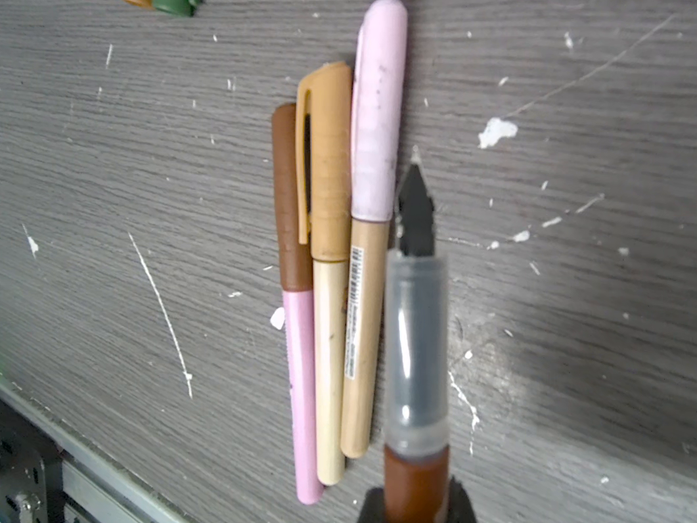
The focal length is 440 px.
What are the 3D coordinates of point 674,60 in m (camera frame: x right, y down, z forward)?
(0.076, -0.044, 0.092)

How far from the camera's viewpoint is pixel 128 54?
20.9 cm

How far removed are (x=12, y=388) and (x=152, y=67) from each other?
253 millimetres

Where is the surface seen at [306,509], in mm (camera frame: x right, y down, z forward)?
(-15, 96, 188)

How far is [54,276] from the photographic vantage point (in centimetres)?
27.9

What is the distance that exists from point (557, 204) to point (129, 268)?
0.201 m

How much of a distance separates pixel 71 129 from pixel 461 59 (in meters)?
0.207

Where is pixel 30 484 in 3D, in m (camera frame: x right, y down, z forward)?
(-0.196, 0.132, 0.314)

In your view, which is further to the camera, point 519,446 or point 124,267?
point 124,267

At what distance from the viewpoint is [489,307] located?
0.420 ft

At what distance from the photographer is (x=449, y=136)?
127 mm

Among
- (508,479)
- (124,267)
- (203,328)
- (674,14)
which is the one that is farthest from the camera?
(124,267)

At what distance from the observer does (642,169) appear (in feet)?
0.324

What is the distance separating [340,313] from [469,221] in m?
0.052

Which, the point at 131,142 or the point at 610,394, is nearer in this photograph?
the point at 610,394

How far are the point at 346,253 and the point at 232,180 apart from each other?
64mm

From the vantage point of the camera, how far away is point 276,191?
155 millimetres

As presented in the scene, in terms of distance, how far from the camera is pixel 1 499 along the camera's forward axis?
34.5 cm

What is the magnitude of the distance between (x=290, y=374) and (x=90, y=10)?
181 millimetres

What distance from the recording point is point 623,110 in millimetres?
99

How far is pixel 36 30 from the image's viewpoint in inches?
9.77

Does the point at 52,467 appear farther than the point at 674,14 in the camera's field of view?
Yes

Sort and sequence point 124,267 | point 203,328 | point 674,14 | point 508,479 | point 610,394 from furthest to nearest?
point 124,267
point 203,328
point 508,479
point 610,394
point 674,14
